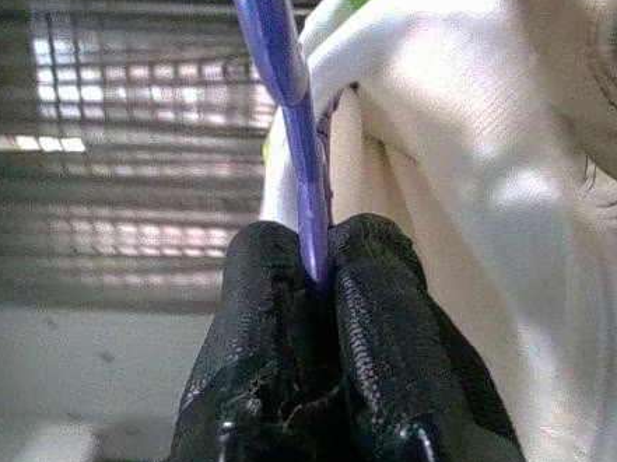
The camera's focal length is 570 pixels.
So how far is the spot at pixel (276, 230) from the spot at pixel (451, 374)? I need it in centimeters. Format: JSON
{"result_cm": 3.5}

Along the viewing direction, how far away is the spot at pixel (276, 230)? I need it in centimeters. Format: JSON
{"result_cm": 8.7}

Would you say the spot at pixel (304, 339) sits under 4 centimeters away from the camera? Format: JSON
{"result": false}

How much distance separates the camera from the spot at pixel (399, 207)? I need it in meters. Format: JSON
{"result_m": 0.144}

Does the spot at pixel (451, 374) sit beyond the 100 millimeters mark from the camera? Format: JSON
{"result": false}

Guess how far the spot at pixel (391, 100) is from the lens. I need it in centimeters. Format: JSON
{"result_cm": 14.7}

